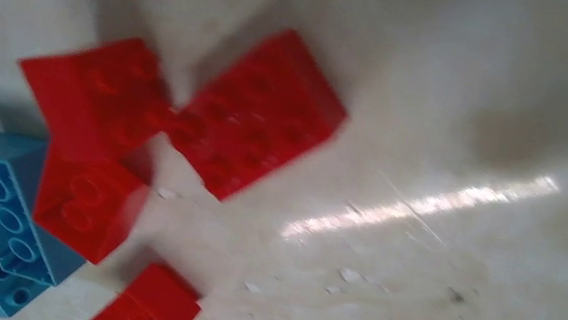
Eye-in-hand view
Which is closest to the camera between the loose red bricks at (x=252, y=111) and the blue brick at (x=19, y=241)? Tell me briefly.
The loose red bricks sits closer.
Need the loose red bricks at (x=252, y=111)'s length. [inches] Tell me briefly.
Best guess, 2 inches.
Compute the norm of the vector from the blue brick at (x=19, y=241) to the loose red bricks at (x=252, y=111). [inches] Tell me briefly.
Somewhere around 5 inches.
